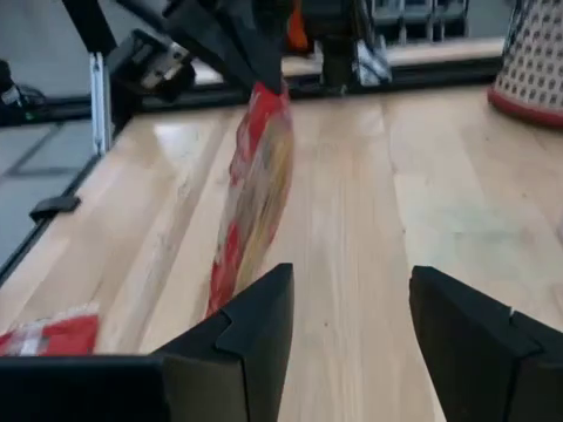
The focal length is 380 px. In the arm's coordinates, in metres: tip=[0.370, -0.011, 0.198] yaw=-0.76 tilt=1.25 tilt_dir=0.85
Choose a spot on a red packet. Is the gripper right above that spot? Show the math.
Red packet: at (60, 335)
Where the gripper would land: below the image
Error right in the image ≈ -0.258 m
Error up in the image ≈ 0.115 m
Image right, in the arm's axes = (cos(yaw), sin(yaw)) = (cos(-0.76), sin(-0.76)) = (0.725, -0.689)
Image up, in the arm's axes = (-sin(yaw), cos(yaw)) = (0.689, 0.725)
Move = error right × image right + error up × image up = -0.258 × (0.725, -0.689) + 0.115 × (0.689, 0.725) = (-0.108, 0.261) m
Target = tip + move = (0.370, -0.011) + (-0.108, 0.261) = (0.262, 0.250) m
Distance to move = √((-0.108)² + 0.261²) = 0.282 m
Lined up (within 0.02 m)? 0.282 ≥ 0.02, so no
